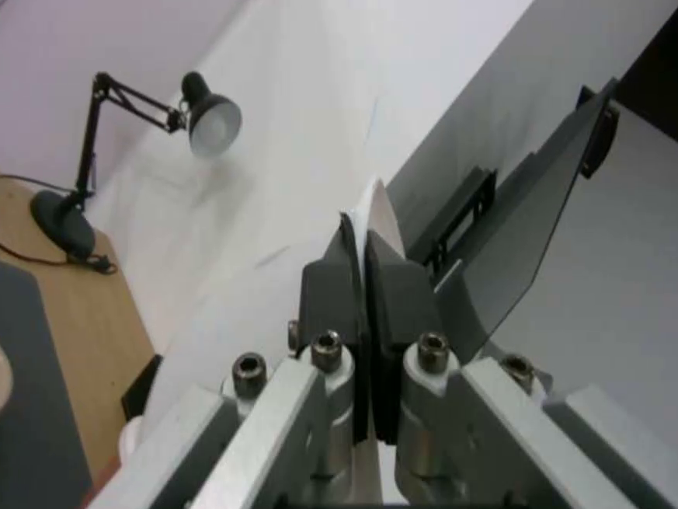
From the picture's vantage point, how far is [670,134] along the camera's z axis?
250.2cm

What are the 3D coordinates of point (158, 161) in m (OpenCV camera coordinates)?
(-0.525, -0.204, 1.088)

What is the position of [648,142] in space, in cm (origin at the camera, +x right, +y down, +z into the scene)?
(202.3, -54.9, 250.6)

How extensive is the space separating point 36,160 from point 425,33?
1.095m

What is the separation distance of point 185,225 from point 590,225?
8.118 ft

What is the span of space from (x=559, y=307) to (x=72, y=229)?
2487mm

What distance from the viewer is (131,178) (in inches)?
43.82

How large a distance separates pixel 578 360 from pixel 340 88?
6.862 feet

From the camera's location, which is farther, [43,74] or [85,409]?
[43,74]

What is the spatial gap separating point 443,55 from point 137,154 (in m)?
0.897

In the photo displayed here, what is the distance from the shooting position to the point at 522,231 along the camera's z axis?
32.09 inches

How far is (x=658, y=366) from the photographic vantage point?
6.941 ft

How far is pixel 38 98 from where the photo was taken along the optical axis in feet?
3.274

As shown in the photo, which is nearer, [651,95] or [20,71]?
[20,71]

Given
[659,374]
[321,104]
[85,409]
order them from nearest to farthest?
[85,409]
[321,104]
[659,374]

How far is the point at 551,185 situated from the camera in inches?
30.50

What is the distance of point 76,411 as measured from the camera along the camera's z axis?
594mm

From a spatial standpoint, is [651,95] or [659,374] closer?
[659,374]

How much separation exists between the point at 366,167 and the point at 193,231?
1.533 ft

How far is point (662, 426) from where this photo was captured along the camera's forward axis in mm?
2039

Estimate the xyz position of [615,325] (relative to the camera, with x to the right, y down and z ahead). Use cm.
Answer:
(162.2, 31.2, 223.2)

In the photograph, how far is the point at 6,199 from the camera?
29.86 inches

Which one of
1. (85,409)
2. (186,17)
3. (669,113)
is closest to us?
(85,409)
